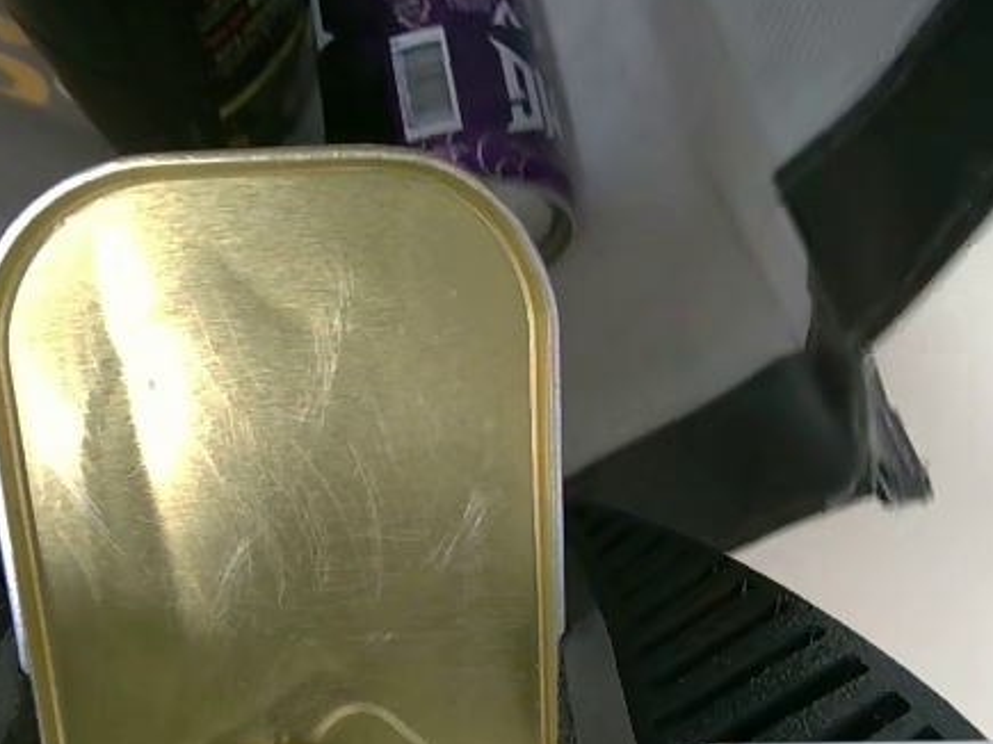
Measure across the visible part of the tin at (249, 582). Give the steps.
True size ~ 5.3 cm
Endpoints: (10, 588), (560, 576)
Size in the image = sqrt((560 - 10)**2 + (588 - 576)**2) = 550 px
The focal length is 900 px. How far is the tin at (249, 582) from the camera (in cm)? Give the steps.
Depth = focal length * true size / size in the image = 900 * 5.3 / 550 = 8.7 cm
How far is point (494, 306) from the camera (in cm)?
8.6
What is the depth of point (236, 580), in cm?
8.7
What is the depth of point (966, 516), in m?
0.239
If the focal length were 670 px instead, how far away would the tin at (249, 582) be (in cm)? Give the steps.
Depth = focal length * true size / size in the image = 670 * 5.3 / 550 = 6.5 cm
